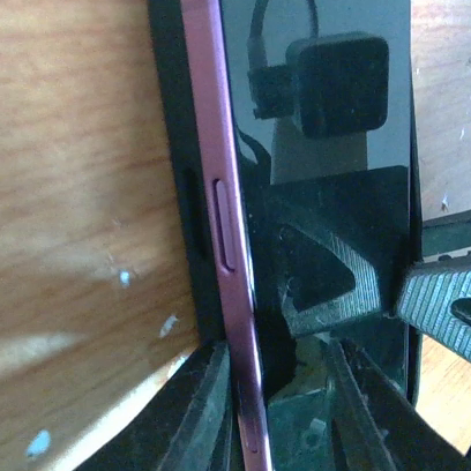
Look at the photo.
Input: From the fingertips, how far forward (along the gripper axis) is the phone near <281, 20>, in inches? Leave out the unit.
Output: 0.8
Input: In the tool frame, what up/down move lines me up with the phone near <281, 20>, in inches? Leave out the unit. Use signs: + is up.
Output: 2.6
